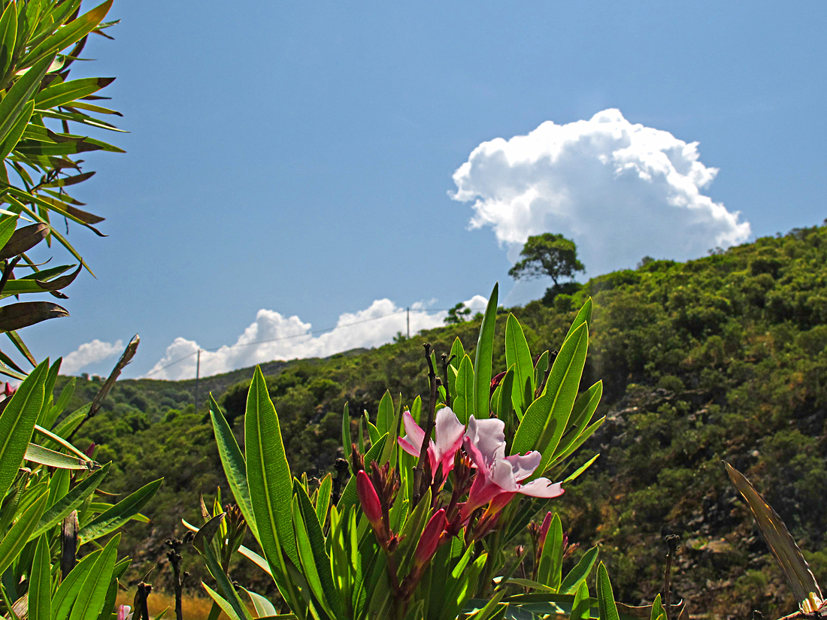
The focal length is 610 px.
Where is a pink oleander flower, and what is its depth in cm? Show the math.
Position in the image: (501, 470)
Edges: (468, 421), (535, 497)
Span in pixels = sqrt((535 - 468)**2 + (497 - 421)**2) = 101 px
Actual span ~ 5.1 cm
Distance = focal length * actual span / span in pixels = 610 * 5.1 / 101 = 30.8 cm
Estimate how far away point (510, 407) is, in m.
0.390
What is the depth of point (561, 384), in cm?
33.1
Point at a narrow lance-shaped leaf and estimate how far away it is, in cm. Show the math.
Position in the image: (269, 473)
Edges: (255, 369), (277, 561)
Span in pixels = sqrt((277 - 255)**2 + (561 - 369)**2) = 193 px
Actual span ~ 9.1 cm
Distance = focal length * actual span / span in pixels = 610 * 9.1 / 193 = 28.8 cm
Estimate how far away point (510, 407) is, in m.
0.390
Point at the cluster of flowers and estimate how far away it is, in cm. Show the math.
Position in the image: (468, 481)
Edges: (367, 518), (536, 452)
Span in pixels = sqrt((536 - 367)**2 + (518 - 452)**2) = 181 px
Actual span ~ 9.2 cm
Distance = focal length * actual span / span in pixels = 610 * 9.2 / 181 = 31.0 cm
